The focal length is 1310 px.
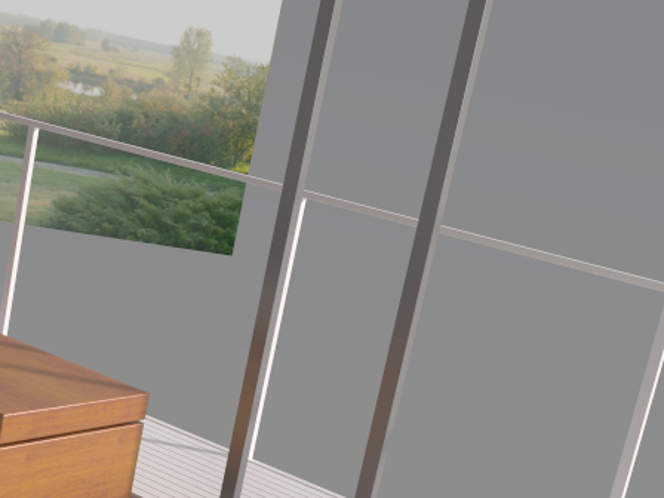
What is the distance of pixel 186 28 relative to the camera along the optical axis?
956 inches

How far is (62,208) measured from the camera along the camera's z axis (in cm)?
2418

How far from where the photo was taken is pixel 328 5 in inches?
145

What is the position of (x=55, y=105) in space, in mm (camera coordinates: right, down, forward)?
(-5011, -2608, 23791)

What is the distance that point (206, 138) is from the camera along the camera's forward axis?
24.8 metres

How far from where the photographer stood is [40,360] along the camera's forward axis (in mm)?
3670

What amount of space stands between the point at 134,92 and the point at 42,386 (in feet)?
69.6

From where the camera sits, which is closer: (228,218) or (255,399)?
(255,399)

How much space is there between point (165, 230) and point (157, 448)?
2035cm

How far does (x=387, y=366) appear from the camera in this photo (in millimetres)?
3640

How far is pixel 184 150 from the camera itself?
24684 millimetres

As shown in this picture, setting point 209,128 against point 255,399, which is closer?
point 255,399

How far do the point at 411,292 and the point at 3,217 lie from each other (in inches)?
835

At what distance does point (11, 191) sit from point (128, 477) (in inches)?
826

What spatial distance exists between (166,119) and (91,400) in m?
21.4

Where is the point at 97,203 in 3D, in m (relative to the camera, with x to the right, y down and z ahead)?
(-4.37, -0.86, 24.36)

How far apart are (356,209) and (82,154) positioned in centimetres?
2019

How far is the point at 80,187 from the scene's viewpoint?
24.2 meters

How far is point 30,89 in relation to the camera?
23603 mm

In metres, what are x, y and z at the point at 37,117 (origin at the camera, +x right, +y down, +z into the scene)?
(-5.33, -2.40, 23.73)
